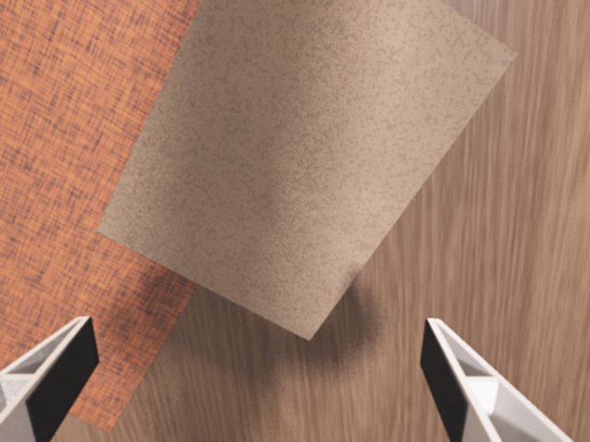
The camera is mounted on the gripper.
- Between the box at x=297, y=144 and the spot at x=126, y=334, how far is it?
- 22.2 centimeters
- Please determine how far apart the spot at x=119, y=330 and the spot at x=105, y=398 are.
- 7.1 centimeters
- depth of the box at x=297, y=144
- 22.9 centimeters
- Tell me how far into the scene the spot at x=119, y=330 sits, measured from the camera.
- 35.1 centimeters
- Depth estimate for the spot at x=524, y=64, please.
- 27.4 centimeters
